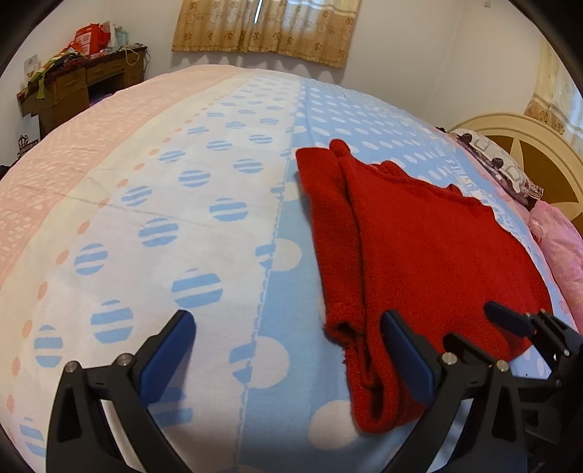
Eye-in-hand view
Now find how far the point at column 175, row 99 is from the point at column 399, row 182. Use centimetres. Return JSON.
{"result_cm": 37.5}
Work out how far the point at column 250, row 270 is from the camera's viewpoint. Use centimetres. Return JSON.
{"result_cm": 12.0}
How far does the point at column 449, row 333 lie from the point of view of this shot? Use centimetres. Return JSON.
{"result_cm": 9.5}
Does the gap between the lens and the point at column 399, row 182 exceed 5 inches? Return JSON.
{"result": true}
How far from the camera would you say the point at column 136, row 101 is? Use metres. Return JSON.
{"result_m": 0.273}
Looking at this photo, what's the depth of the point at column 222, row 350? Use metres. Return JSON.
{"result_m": 0.088}
